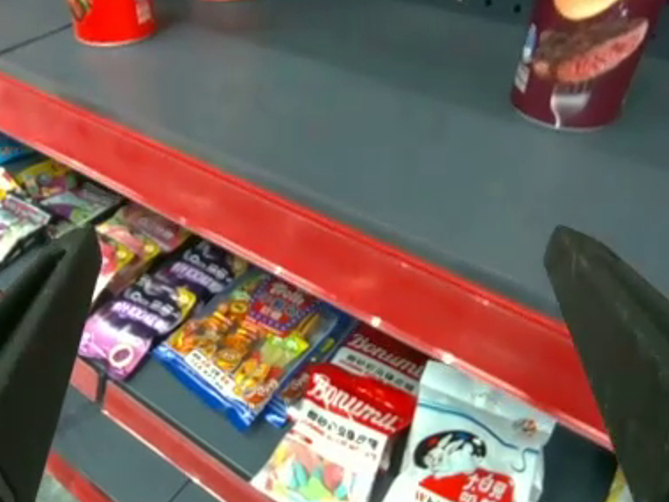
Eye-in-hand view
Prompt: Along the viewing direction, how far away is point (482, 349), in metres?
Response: 0.263 m

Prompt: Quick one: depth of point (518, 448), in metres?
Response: 0.612 m

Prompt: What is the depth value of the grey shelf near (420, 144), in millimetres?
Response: 348 mm

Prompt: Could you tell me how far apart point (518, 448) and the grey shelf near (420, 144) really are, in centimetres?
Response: 39.8 cm

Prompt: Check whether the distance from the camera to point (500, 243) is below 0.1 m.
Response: no

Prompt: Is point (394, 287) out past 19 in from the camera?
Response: no

